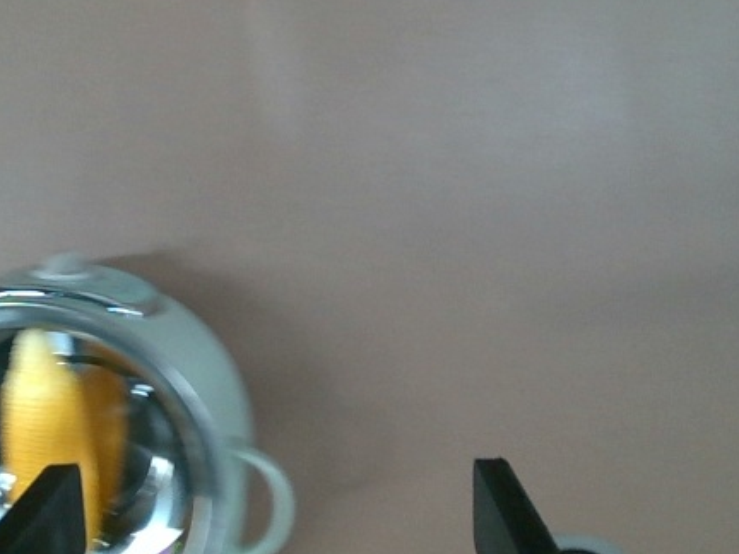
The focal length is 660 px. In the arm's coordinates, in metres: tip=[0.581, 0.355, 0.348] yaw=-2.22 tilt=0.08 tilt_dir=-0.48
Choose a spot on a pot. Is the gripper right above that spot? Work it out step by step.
Pot: pixel (201, 382)
Spot straight below the gripper: (313, 289)
Offset right in the picture ≈ -0.066 m
Offset up in the picture ≈ -0.041 m
Picture right, in the arm's axes = (cos(yaw), sin(yaw)) = (cos(-2.22), sin(-2.22)) = (-0.605, -0.797)
Picture up, in the arm's axes = (-sin(yaw), cos(yaw)) = (0.797, -0.605)
Move = offset right × picture right + offset up × picture up = -0.066 × (-0.605, -0.797) + (-0.041) × (0.797, -0.605) = (0.007, 0.077) m
Goal = tip + move = (0.581, 0.355) + (0.007, 0.077) = (0.588, 0.432) m
Length of the move = √(0.007² + 0.077²) = 0.077 m
Lined up (within 0.02 m)? 0.077 ≥ 0.02, so no
